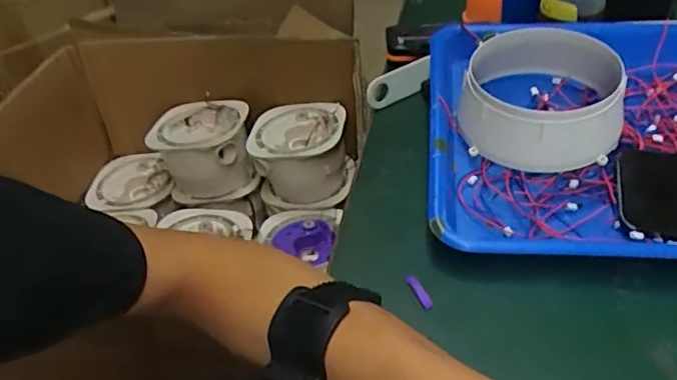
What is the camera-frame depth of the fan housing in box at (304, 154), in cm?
89.7
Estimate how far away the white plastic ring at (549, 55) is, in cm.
46.1
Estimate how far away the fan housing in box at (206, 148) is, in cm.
90.4
